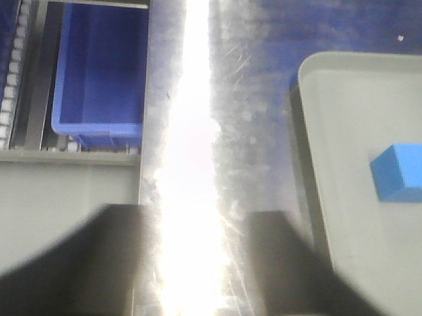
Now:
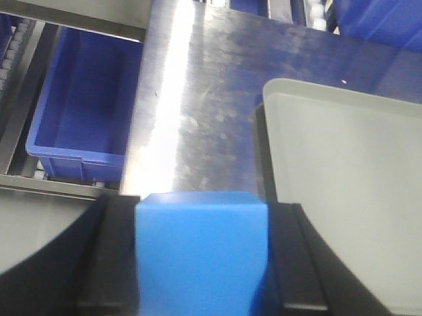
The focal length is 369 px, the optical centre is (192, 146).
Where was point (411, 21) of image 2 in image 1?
out of view
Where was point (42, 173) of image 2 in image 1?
[76, 144]
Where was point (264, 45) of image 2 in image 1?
[296, 2]
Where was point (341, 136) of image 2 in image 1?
[400, 119]
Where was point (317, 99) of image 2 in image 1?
[367, 71]
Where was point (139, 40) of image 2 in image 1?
[147, 6]
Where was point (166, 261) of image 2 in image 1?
out of view
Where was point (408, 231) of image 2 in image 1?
out of view
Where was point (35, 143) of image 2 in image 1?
[60, 121]
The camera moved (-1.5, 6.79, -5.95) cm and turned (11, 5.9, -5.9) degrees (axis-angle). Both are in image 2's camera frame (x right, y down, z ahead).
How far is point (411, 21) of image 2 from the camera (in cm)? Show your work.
In image 1: out of view, so can't triangulate
Estimated depth ≈ 51.9 cm
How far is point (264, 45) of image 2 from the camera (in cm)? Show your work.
In image 1: (296, 2)
Lens distortion: small
Without the rotation = (296, 2) rotated by (-11, -5.9, 5.9) degrees = (261, 90)
Disparity in y = 90 − 45 = 45 px
Pixels from centre = 90 − 146 = -56 px
Depth = (focal length × move down − pixels from centre × move ahead) ÷ disparity = (369 × 6.79 − (-56) × (-5.95)) ÷ 45 = (2505.51 − 333.2) ÷ 45 = 2172.31 ÷ 45 = 48.3 cm
